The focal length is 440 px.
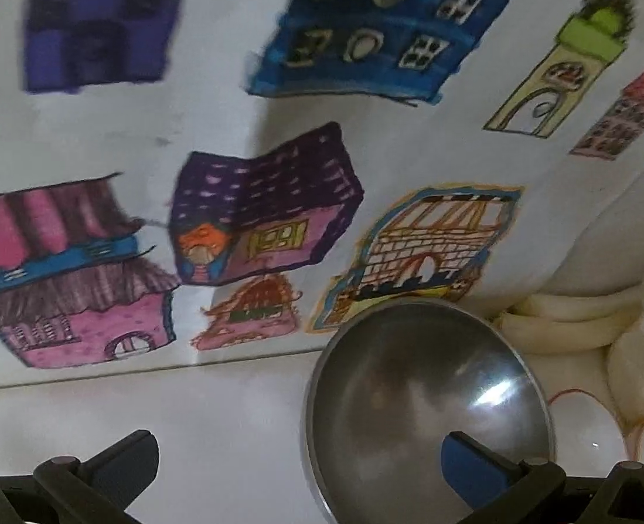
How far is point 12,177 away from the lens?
0.288ft

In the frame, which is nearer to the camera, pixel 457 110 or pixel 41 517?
pixel 41 517

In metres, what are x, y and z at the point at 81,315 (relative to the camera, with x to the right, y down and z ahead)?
(-0.090, 0.017, 0.146)

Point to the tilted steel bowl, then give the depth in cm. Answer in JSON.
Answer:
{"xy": [424, 425], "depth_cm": 18.4}

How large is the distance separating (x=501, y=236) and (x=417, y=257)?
43 mm

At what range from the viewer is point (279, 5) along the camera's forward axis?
78mm

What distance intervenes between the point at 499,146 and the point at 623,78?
0.184ft

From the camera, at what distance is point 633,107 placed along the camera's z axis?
13.1 centimetres

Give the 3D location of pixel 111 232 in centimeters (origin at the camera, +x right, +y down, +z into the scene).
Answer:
(-6.1, -1.0, 11.8)

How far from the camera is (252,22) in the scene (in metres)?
0.080

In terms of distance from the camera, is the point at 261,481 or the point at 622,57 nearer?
the point at 622,57

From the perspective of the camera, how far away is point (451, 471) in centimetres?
11.8

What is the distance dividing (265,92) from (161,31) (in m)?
0.029

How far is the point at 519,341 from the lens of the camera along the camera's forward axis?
25.3 centimetres

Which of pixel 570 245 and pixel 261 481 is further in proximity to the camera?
pixel 570 245

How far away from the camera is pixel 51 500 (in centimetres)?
6.4

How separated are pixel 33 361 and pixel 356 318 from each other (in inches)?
5.68

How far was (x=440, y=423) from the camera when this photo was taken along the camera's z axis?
18.7 cm
